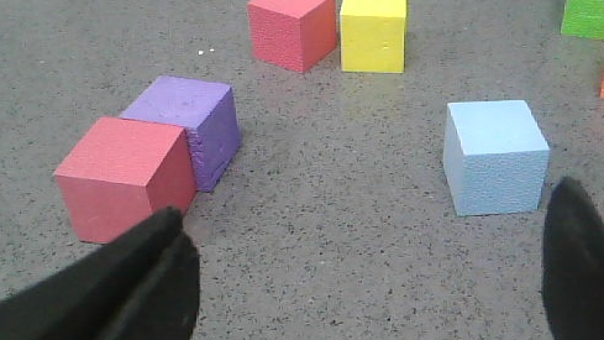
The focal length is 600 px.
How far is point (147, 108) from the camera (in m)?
0.436
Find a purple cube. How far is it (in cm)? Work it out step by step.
Location: (199, 105)
Endpoints: (154, 81), (233, 156)
Apparent size = sqrt((233 - 154)**2 + (156 - 81)**2) = 109 px
Physical size ~ 8.1 cm
Distance from the camera = focal length * physical size / apparent size = 600 * 8.1 / 109 = 44.6 cm
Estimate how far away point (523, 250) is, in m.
0.413
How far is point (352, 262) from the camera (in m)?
0.401
